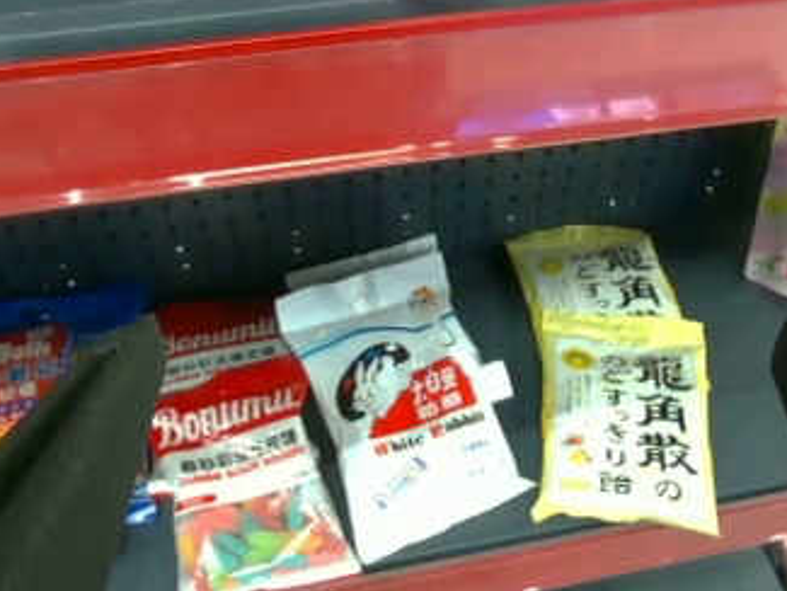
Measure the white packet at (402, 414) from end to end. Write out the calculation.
True span: about 20.7 cm
Opposite edges: (350, 279), (447, 527)
Span in the image = sqrt((447 - 350)^2 + (527 - 279)^2) = 266 px
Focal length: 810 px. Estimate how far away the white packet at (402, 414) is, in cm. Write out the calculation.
Distance from the camera = focal length * true span / span in the image = 810 * 20.7 / 266 = 63.0 cm
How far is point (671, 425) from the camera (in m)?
0.609
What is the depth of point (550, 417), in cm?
61.9
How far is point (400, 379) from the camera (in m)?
0.605
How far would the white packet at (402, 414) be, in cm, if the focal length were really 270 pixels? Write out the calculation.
Distance from the camera = focal length * true span / span in the image = 270 * 20.7 / 266 = 21.0 cm
